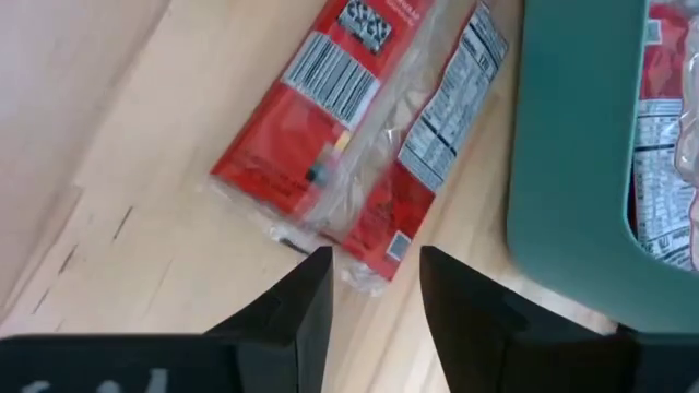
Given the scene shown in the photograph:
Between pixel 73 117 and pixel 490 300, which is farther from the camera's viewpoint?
pixel 73 117

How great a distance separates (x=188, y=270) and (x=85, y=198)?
46 mm

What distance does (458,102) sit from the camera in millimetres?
191

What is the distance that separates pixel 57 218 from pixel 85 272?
2.2 centimetres

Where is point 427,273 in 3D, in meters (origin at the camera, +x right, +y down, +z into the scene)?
(0.022, 0.020, 0.096)

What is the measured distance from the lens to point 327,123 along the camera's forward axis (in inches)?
6.14

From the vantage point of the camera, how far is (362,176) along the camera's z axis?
0.167 meters

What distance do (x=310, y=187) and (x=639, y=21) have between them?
15.9 cm

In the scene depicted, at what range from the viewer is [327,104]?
0.155 m

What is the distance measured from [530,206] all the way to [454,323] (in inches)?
5.52

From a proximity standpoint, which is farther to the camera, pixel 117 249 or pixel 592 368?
pixel 117 249

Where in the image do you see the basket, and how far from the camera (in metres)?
[568,153], 0.177 metres

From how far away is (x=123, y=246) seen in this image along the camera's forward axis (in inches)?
5.30

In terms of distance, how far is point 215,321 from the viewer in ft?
0.498

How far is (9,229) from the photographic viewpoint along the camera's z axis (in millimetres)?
119

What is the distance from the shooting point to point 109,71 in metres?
0.129

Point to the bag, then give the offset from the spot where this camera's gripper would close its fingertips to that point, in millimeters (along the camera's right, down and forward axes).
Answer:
[360,120], offset (-4, -55, 54)

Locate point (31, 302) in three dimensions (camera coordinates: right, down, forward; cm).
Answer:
(-11.2, 3.7, 12.3)

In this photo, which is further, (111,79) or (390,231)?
(390,231)
